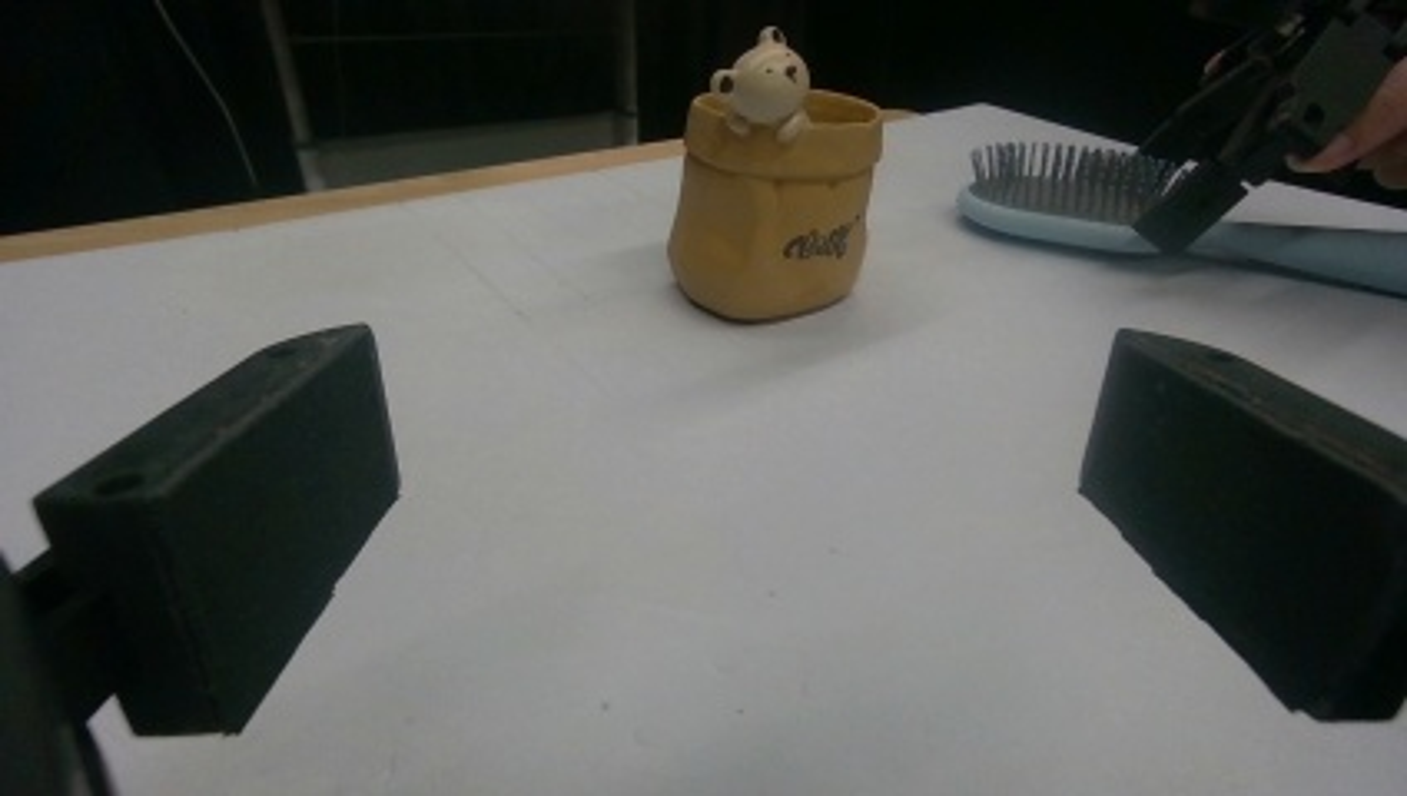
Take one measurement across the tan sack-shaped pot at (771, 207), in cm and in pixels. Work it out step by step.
Real size ≈ 7.3 cm
Edge pixels: (683, 191), (863, 217)
Size in pixels = √((863 − 683)² + (217 − 191)²) = 182 px
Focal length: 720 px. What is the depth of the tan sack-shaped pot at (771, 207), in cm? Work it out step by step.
Distance = focal length × real size / size in pixels = 720 × 7.3 / 182 = 28.9 cm
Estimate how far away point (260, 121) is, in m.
1.394
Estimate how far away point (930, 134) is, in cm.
56.6
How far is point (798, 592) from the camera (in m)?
0.180
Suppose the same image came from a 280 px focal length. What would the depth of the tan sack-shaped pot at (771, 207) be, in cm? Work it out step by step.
Distance = focal length × real size / size in pixels = 280 × 7.3 / 182 = 11.2 cm
